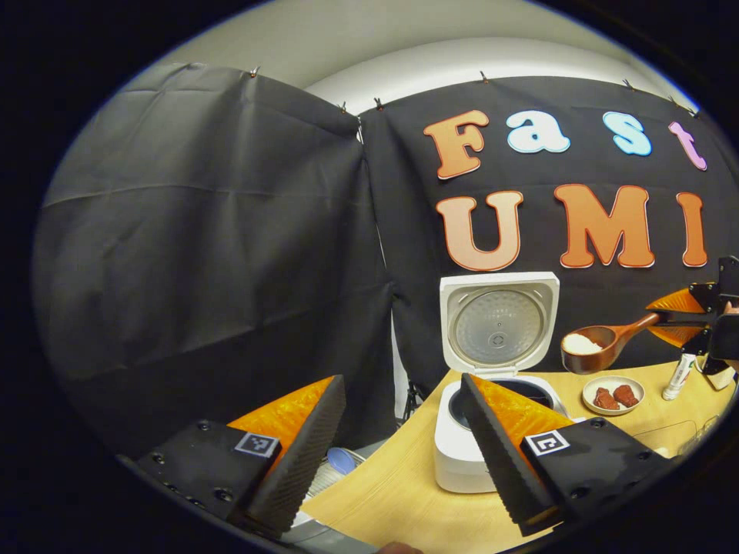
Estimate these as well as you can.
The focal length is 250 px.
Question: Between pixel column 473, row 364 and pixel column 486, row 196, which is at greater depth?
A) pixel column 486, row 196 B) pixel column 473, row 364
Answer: A

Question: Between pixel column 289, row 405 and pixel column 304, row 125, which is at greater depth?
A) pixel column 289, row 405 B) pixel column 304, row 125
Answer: B

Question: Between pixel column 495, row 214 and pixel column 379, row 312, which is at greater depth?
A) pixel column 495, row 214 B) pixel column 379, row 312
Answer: B

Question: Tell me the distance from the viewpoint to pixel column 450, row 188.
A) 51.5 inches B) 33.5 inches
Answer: B

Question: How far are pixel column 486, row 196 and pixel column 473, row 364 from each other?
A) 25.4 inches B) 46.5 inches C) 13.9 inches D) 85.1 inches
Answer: A

